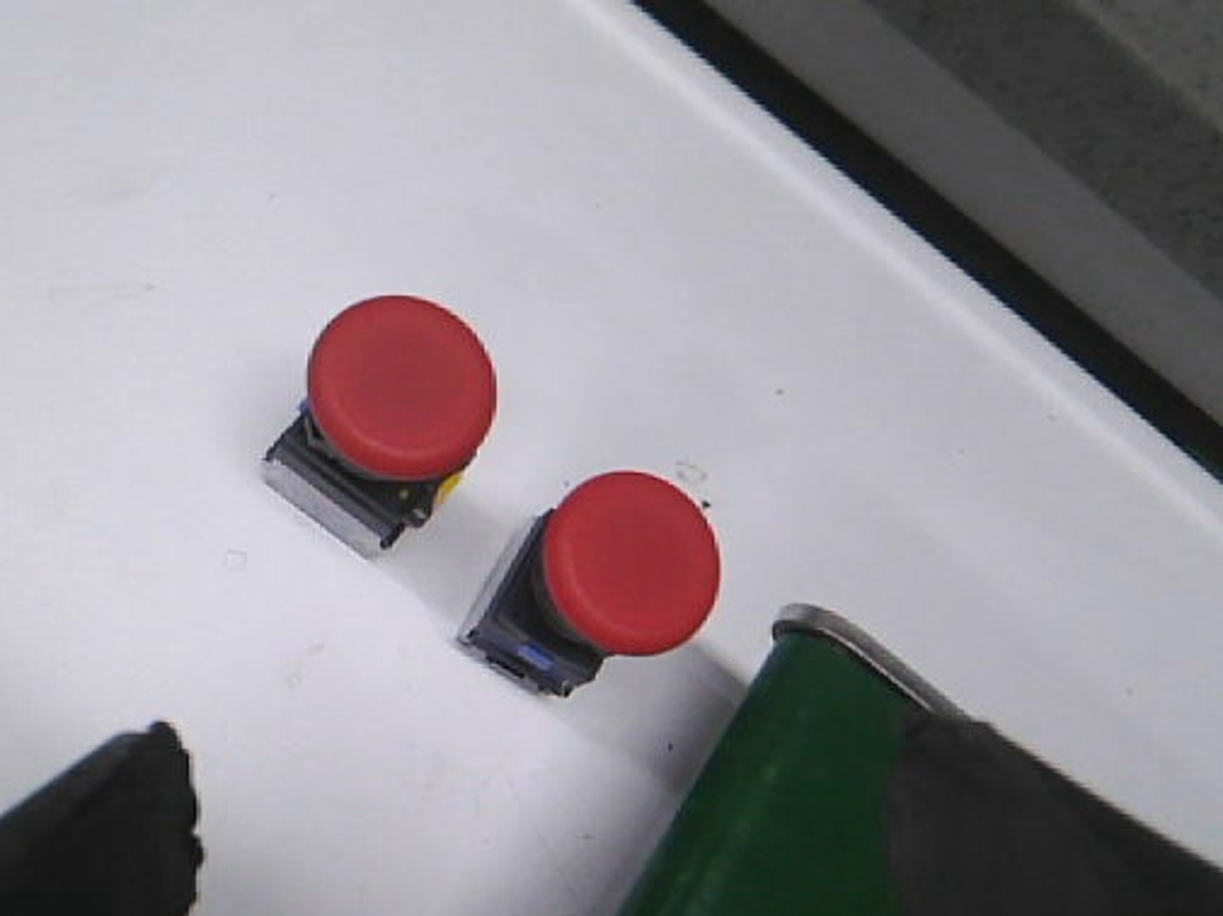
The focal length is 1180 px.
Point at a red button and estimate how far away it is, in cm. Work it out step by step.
Location: (400, 374)
Endpoints: (308, 387), (495, 387)
Apparent span = 495 - 308 = 187 px
True span ≈ 3.8 cm
Distance from the camera = focal length × true span / apparent span = 1180 × 3.8 / 187 = 24.0 cm
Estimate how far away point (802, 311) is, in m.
0.360
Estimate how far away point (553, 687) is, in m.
0.292
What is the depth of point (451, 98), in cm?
34.2
